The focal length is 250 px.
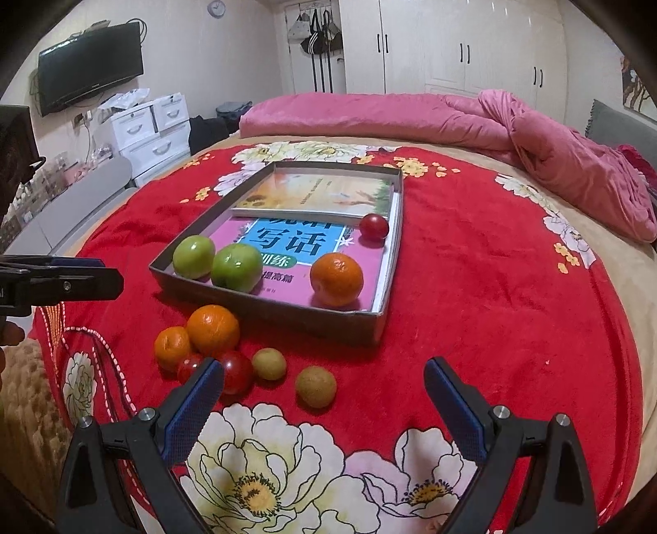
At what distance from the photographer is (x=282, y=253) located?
0.25 metres

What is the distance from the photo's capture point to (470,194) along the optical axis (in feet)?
1.06

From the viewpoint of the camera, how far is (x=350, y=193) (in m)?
0.33

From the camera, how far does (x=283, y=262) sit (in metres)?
0.24

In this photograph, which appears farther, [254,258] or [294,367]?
[254,258]

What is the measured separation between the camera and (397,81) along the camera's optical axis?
1.79m

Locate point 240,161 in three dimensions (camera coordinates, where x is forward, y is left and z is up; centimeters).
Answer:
(48.1, 18.8, 27.7)

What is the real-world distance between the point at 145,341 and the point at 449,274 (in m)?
0.29

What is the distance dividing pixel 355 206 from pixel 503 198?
0.25 metres

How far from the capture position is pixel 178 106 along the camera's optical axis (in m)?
1.07

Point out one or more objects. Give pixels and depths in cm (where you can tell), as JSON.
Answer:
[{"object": "wall TV", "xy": [90, 66]}, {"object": "grey shallow box", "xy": [263, 306], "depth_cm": 17.5}]

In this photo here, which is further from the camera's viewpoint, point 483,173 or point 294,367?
point 483,173

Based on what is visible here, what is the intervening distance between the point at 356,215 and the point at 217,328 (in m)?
0.19

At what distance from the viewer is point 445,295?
20.1cm

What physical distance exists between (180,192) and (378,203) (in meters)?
0.36

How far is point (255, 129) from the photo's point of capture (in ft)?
2.39

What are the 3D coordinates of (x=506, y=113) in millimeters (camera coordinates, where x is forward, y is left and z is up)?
(478, -549, 529)

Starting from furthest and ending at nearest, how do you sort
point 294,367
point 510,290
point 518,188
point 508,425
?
point 518,188 → point 510,290 → point 294,367 → point 508,425
